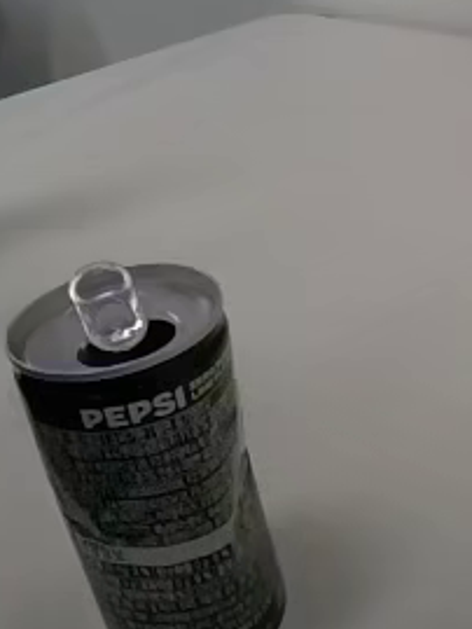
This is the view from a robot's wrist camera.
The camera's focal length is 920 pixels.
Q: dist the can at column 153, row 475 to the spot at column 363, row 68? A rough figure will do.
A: About 63 cm
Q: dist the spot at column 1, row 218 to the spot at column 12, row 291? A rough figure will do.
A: About 12 cm
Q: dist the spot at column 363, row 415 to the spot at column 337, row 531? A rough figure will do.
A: About 6 cm
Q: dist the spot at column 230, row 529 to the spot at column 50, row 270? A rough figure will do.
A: About 32 cm
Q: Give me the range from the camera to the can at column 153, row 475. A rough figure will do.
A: About 21 cm
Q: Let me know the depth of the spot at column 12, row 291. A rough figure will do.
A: About 50 cm
